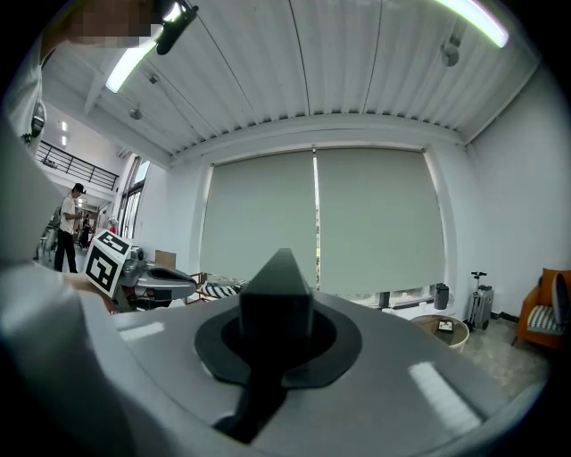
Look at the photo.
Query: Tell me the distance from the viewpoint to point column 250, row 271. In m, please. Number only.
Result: 1.670
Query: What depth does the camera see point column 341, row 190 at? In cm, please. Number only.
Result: 158.4
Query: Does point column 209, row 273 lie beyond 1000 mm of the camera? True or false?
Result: True.
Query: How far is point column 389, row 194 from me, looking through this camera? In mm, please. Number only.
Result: 1432
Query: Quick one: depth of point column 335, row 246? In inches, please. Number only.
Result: 58.7
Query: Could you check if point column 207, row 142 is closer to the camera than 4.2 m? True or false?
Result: True.
